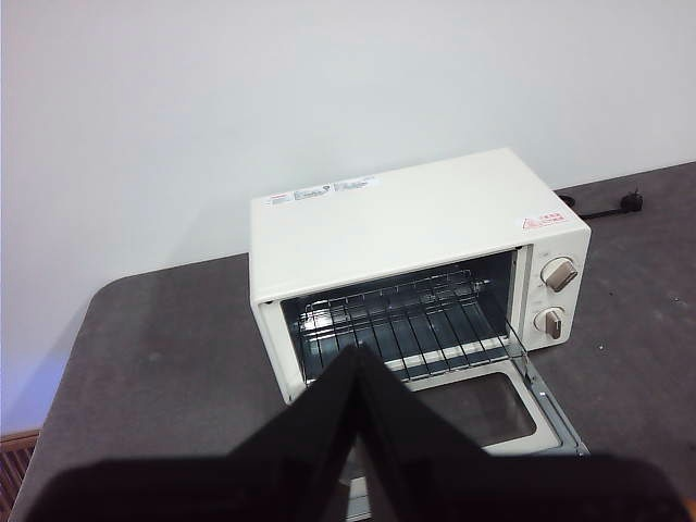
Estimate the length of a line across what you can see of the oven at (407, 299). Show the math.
Real size: about 37.0 cm
Endpoints: (251, 297), (576, 302)
Size in pixels = sqrt((576 - 251)^2 + (302 - 297)^2) = 325 px
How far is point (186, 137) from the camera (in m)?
0.78
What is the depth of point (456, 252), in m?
0.51
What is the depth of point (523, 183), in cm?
59.2
